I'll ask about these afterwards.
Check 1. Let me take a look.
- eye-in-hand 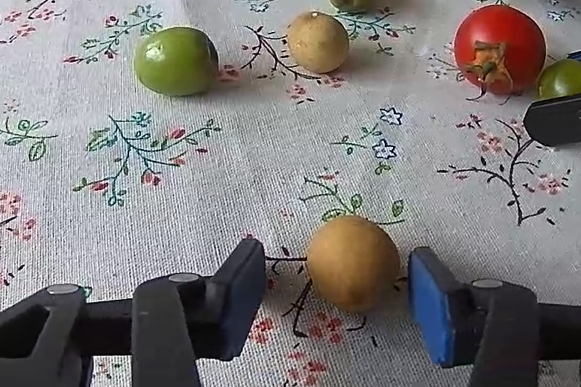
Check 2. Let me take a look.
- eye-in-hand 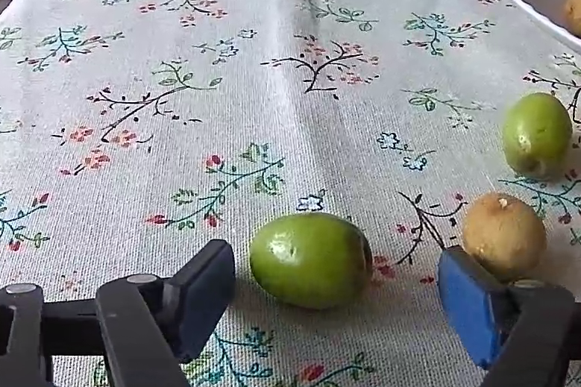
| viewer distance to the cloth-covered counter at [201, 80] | 24.2cm |
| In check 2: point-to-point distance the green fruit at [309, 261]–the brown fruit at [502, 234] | 5.6cm |
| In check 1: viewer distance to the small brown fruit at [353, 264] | 14.4cm |
